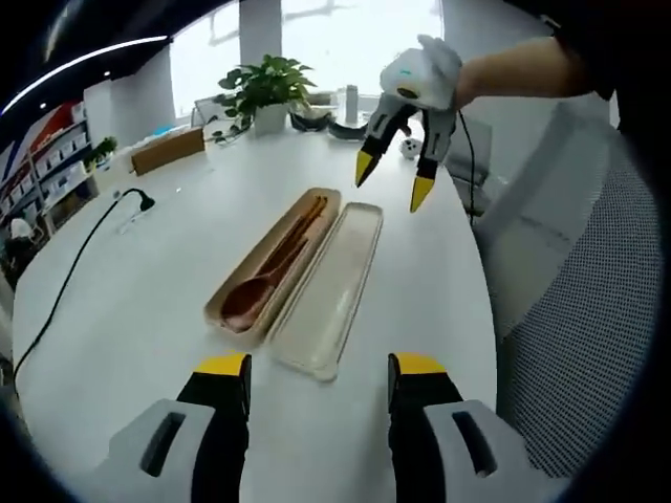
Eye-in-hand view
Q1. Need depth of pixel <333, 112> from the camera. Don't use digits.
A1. nine hundred sixty-two millimetres

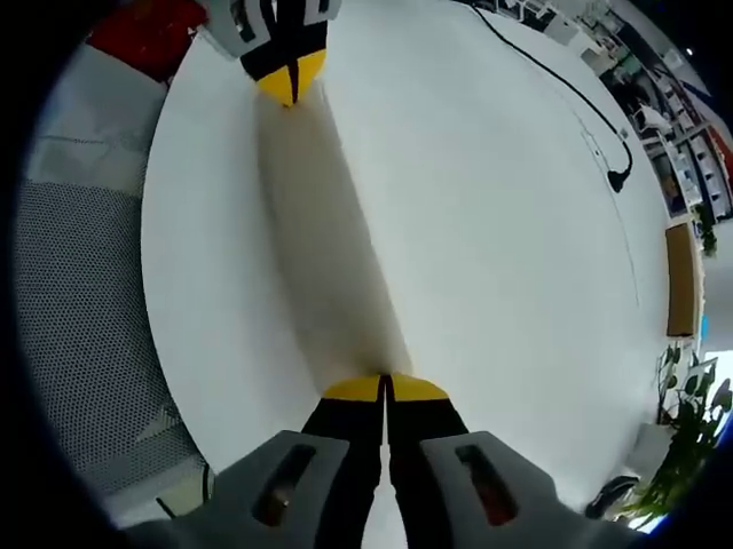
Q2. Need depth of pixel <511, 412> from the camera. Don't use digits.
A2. one hundred fifty-eight millimetres

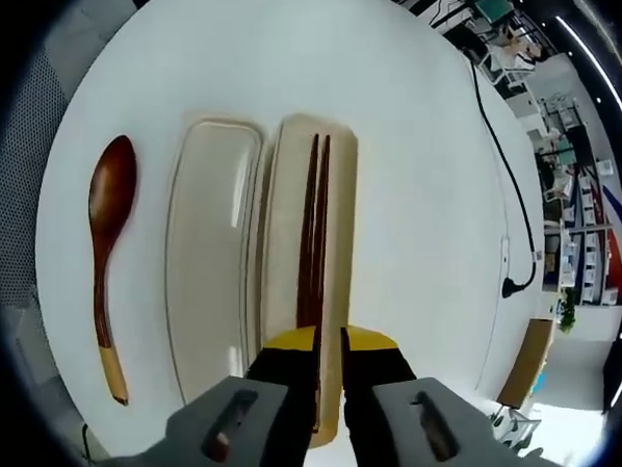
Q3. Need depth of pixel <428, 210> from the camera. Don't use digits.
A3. one hundred ninety millimetres

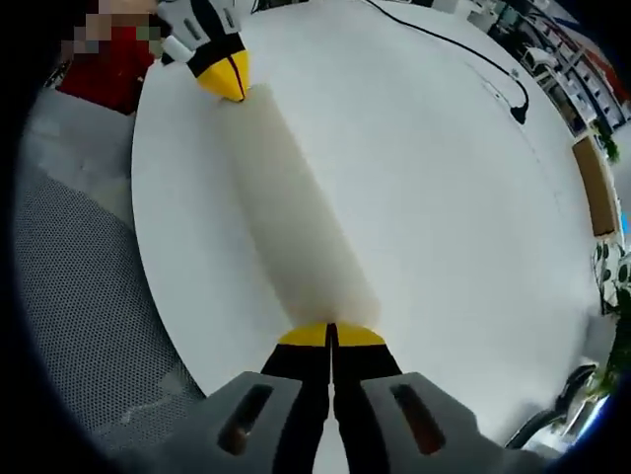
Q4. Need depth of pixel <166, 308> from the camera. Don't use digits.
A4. one hundred forty-six millimetres

